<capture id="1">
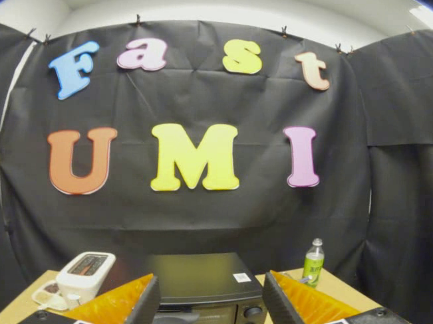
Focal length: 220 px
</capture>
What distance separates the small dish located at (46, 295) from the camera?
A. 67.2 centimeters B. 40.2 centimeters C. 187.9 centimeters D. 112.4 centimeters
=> B
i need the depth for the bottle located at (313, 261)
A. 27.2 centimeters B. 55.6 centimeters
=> B
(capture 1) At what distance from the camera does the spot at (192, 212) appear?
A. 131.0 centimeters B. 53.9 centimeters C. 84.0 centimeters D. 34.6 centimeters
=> C
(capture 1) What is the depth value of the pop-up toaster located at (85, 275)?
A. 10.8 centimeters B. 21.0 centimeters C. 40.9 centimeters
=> C
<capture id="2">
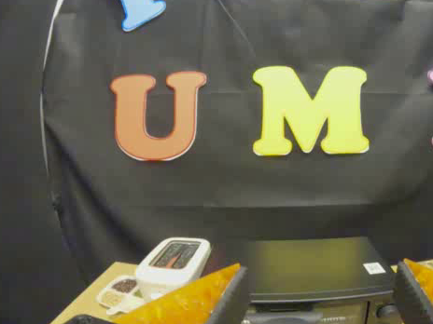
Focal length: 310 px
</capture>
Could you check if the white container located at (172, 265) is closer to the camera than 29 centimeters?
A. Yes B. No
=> B
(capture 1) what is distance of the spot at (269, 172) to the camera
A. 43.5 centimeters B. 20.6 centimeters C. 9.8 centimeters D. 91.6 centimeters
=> D
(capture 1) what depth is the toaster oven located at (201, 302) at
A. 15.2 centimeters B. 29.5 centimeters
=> B
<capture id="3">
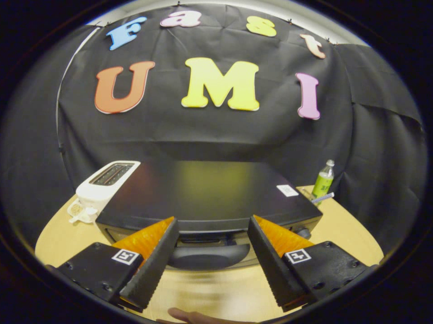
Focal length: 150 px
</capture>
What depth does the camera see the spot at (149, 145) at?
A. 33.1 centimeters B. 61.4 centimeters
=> B
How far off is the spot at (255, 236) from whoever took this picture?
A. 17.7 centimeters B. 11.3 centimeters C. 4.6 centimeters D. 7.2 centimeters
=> B
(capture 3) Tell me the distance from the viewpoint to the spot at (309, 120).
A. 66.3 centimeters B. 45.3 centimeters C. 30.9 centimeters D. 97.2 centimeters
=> A
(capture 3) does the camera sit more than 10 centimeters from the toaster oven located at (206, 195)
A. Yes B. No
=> A
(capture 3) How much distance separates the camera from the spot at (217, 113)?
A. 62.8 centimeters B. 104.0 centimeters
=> A
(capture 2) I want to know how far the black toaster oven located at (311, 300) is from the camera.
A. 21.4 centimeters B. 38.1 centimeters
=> B
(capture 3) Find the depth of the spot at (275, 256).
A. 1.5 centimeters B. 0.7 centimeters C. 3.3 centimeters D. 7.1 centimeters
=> D
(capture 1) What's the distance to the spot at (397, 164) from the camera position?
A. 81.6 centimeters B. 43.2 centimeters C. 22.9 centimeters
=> A
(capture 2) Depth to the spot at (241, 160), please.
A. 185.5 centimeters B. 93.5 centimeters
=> B
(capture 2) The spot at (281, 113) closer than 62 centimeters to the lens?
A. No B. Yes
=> A
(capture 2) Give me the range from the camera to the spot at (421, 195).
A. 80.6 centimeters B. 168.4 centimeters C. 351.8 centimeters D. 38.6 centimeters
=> A
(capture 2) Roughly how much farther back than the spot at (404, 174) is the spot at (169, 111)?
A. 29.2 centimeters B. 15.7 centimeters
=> B
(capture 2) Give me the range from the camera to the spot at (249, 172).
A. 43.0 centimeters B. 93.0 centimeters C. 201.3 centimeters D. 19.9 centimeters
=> B
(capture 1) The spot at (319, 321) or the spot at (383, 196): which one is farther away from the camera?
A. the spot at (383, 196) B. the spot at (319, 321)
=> A
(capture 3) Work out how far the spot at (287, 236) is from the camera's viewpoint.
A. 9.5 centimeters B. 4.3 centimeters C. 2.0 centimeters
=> A
